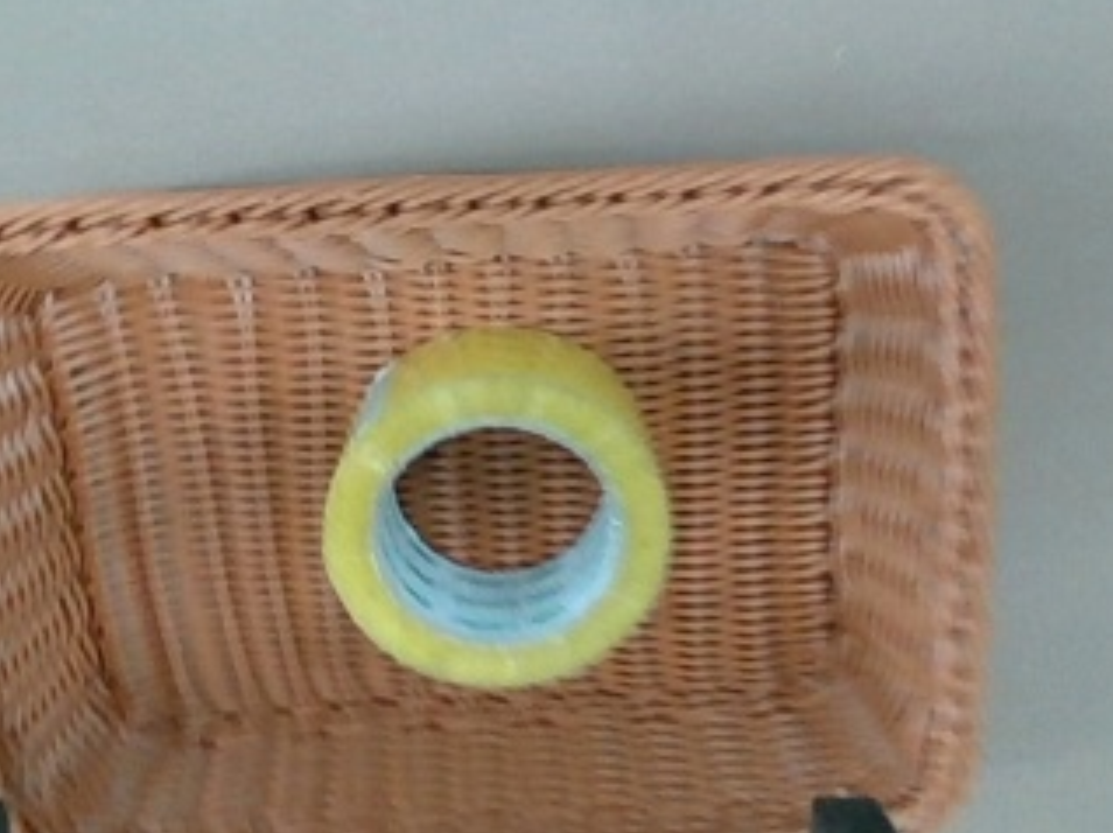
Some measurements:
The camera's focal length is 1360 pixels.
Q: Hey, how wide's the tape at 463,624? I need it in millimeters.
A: 106 mm
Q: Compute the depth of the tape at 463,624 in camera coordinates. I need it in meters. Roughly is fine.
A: 0.45 m
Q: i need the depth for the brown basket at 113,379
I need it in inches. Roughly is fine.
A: 19 in
